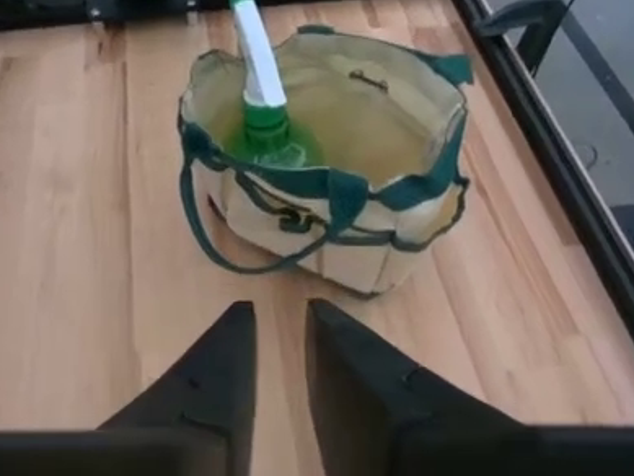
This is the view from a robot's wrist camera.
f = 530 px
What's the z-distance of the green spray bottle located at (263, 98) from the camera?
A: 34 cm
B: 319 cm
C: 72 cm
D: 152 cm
A
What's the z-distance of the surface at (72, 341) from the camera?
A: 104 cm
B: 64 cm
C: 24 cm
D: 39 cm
D
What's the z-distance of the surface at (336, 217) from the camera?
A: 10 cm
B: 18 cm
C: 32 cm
C
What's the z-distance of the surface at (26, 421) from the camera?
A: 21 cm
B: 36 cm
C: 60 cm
B
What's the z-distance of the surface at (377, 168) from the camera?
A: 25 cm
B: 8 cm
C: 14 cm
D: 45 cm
D
